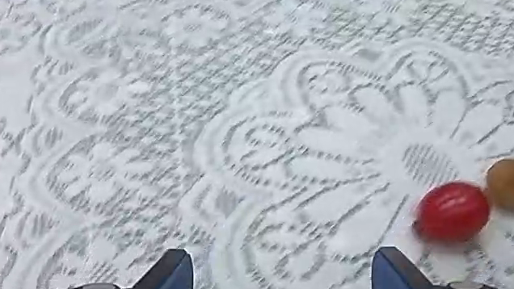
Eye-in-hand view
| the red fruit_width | 3.5 centimetres |
